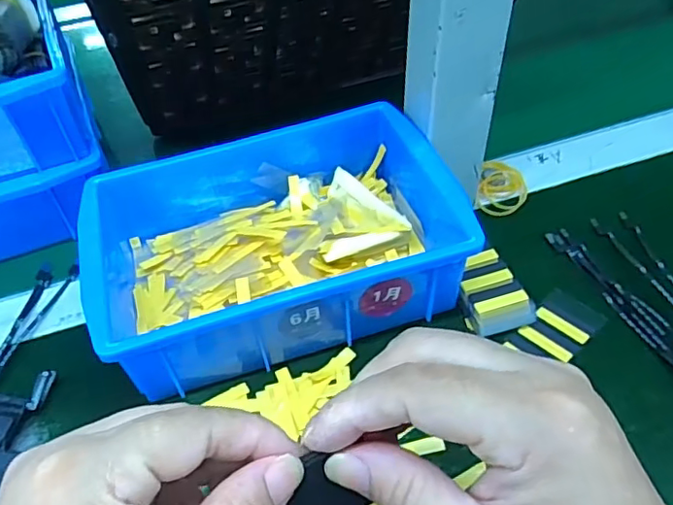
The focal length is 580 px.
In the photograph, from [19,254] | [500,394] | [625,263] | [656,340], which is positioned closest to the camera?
[500,394]

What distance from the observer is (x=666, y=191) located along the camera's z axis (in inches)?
16.41

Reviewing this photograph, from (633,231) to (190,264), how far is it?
0.912 ft

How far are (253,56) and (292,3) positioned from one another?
6.4cm

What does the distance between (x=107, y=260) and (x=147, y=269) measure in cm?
3.9

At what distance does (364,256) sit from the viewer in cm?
34.7

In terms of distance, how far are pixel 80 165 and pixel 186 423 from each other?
0.25 metres

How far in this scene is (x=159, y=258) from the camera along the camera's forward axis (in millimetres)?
347

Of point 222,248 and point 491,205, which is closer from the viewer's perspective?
point 222,248

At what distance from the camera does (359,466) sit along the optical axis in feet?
0.58

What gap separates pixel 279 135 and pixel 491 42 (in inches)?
5.45

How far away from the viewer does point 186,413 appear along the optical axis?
16.7 centimetres

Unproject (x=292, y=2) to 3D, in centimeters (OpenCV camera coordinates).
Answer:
(-2.7, -15.5, 35.6)

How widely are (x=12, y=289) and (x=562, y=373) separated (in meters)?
0.35

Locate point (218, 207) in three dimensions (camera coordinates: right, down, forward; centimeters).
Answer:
(-8.0, -3.1, 38.6)

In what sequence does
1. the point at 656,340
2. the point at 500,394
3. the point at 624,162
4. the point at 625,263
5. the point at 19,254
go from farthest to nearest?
the point at 624,162 > the point at 19,254 > the point at 625,263 > the point at 656,340 > the point at 500,394

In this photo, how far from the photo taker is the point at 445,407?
156mm

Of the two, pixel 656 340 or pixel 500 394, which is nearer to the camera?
pixel 500 394

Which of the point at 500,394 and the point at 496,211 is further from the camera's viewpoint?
the point at 496,211

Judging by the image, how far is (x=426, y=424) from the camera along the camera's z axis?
0.520 feet

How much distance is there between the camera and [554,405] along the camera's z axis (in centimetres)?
15.1

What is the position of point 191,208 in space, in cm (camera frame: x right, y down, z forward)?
(-9.8, -3.0, 38.3)

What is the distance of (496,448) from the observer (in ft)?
0.50
